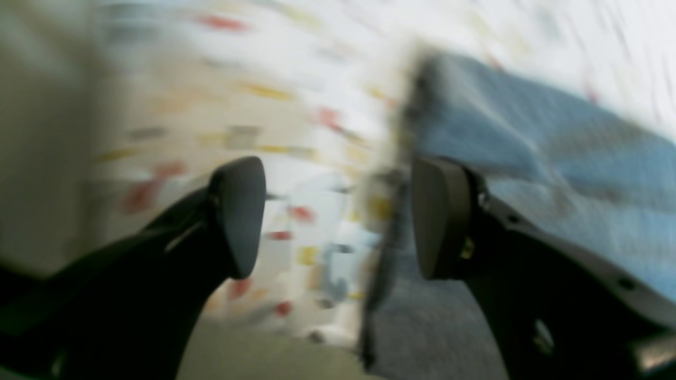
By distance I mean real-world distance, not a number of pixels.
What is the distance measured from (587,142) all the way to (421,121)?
4.58 inches

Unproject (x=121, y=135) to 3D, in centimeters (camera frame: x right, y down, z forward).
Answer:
(-11.1, -2.9, 14.3)

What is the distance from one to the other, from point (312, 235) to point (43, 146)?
15.0 centimetres

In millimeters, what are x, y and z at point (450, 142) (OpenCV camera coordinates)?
(64, -30, 170)

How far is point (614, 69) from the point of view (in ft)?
0.597

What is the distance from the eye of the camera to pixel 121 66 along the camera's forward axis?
13.8 centimetres

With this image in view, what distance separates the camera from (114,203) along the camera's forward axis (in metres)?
0.148

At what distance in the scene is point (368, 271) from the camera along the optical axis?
0.185 metres

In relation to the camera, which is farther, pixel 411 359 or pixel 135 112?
pixel 411 359

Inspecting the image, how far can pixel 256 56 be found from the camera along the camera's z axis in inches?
6.03

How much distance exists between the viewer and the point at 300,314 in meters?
0.172

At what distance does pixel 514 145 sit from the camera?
17.3 cm

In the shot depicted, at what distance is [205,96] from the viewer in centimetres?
15.2

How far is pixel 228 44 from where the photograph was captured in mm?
149

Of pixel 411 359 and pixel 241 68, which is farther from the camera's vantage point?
pixel 411 359

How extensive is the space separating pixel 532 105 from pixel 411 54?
84mm

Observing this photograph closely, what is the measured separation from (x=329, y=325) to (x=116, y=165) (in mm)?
146

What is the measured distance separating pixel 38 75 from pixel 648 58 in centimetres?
35.8

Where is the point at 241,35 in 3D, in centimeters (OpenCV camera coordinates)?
(-5.3, -8.3, 15.0)
